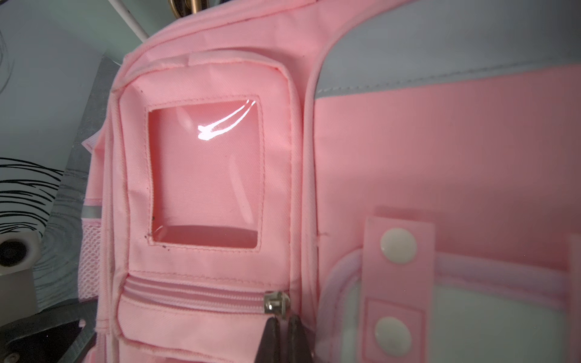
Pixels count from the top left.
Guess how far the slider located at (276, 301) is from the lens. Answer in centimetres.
Approximately 8.8 centimetres.

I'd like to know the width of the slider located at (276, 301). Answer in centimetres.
About 1.2 centimetres across.

